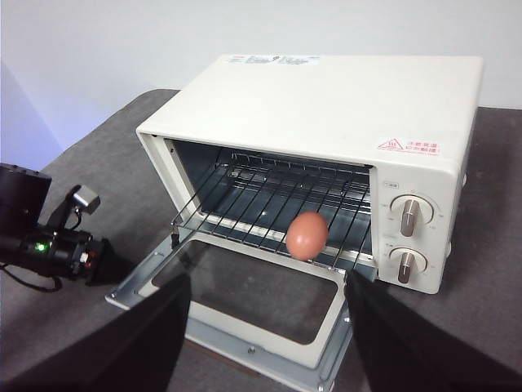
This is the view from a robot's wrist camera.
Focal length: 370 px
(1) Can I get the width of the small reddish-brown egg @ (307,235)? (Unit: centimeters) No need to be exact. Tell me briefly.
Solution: The physical width of the small reddish-brown egg @ (307,235) comes out to 4 cm.
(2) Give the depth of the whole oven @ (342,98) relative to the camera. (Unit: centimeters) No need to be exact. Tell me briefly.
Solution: Seen from the camera, the whole oven @ (342,98) lies at a depth of 40 cm.
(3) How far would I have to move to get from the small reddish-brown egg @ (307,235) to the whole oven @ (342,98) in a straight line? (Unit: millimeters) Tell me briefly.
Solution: Between the small reddish-brown egg @ (307,235) and the whole oven @ (342,98), the distance is 156 mm.
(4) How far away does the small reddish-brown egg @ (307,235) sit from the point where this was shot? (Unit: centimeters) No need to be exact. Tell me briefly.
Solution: Measured from the camera, the small reddish-brown egg @ (307,235) is 41 cm away.
